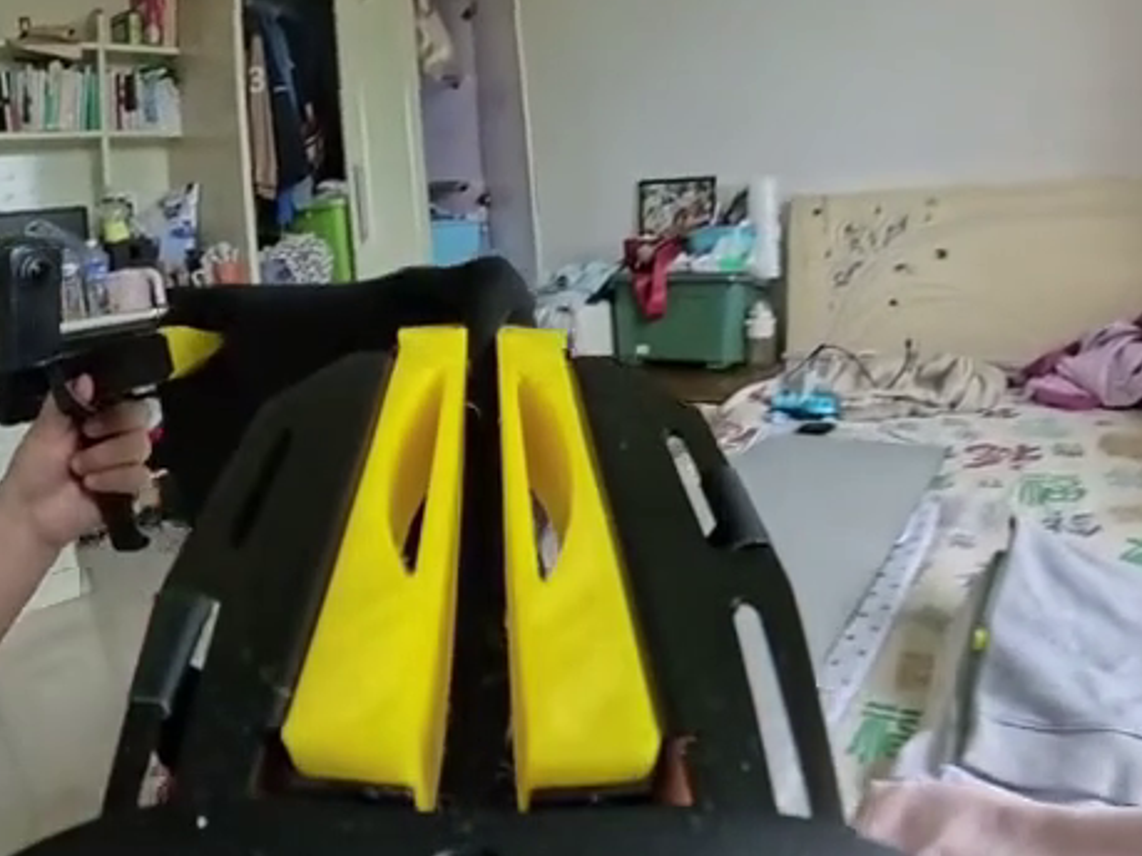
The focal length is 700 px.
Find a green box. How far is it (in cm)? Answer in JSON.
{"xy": [705, 317], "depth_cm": 221.7}
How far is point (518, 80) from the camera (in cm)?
301.5
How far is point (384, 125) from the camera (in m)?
2.746
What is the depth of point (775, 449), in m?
1.503
